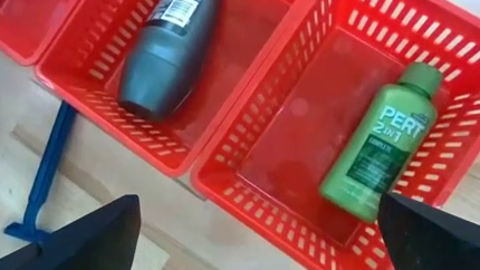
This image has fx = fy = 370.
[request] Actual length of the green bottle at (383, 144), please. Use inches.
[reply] Best guess, 3.9 in.
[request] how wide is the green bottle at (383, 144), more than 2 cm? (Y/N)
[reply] Y
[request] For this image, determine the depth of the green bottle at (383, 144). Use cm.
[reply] It's roughly 20.8 cm from the lens.
